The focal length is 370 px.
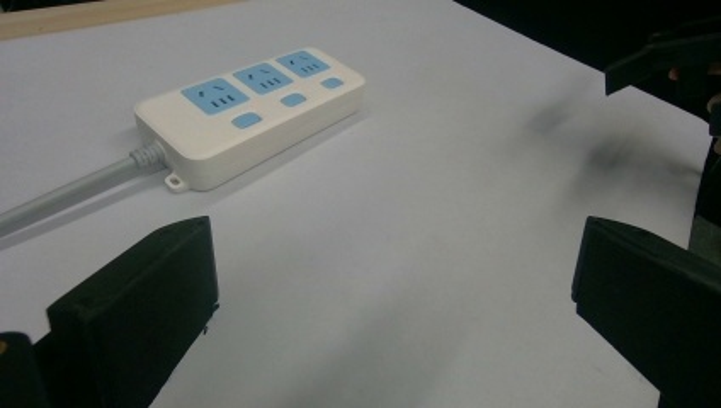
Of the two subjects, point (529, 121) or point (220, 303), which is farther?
point (529, 121)

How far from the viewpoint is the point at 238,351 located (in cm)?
17.9

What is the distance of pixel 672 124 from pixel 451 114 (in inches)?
11.81

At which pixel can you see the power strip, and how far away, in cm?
[250,109], 25.4 cm

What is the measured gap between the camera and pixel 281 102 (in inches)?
10.50

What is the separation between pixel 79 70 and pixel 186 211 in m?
0.17

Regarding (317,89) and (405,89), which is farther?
(405,89)

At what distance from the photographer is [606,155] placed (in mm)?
367

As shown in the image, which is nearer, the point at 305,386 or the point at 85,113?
the point at 305,386

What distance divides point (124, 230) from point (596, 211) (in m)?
0.34

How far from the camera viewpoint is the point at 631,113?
0.44 metres

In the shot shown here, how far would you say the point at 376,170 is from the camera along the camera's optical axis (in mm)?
283

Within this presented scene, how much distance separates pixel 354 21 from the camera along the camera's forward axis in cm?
45.3

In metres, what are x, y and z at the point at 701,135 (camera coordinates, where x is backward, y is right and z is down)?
(-0.440, 0.409, -0.083)

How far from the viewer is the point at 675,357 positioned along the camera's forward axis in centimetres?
6.4

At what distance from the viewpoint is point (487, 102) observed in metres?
0.39

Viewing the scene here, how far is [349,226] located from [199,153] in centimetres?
10.2

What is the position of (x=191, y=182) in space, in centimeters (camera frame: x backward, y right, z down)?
(-23.1, -10.6, -1.4)
